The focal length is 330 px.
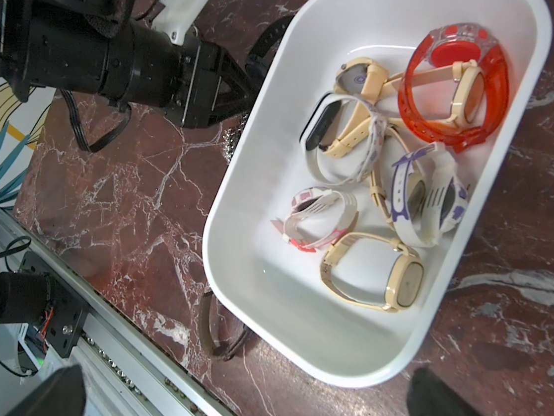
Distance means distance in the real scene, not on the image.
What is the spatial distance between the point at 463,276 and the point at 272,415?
0.18 metres

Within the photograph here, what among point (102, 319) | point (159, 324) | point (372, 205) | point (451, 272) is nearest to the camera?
point (451, 272)

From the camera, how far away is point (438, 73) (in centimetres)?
24.9

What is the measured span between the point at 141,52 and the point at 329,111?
0.487ft

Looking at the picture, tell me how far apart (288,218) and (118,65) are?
0.17 metres

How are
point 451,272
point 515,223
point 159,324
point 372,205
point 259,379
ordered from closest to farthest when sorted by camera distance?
1. point 451,272
2. point 515,223
3. point 372,205
4. point 259,379
5. point 159,324

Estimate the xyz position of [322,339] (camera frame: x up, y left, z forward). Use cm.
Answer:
(-8.6, -3.0, 24.5)

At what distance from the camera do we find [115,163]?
17.74 inches

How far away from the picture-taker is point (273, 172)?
29.9 cm

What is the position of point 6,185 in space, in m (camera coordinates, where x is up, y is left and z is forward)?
(0.044, 0.559, 0.629)

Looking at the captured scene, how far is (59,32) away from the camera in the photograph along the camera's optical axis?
7.56 inches

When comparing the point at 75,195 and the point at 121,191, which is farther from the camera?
the point at 75,195

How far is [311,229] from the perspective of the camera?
11.42 inches

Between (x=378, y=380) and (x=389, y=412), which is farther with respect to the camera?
(x=389, y=412)

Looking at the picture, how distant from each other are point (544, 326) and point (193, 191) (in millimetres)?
304

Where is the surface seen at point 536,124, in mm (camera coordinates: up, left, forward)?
(51, -167, 237)

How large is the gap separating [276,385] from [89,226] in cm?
33.6

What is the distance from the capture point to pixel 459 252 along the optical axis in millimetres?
183

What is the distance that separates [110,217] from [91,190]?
71mm

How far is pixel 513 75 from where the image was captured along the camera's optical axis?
9.09 inches

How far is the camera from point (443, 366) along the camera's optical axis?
236 millimetres

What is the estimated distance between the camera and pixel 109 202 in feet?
1.45

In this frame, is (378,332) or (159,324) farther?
(159,324)
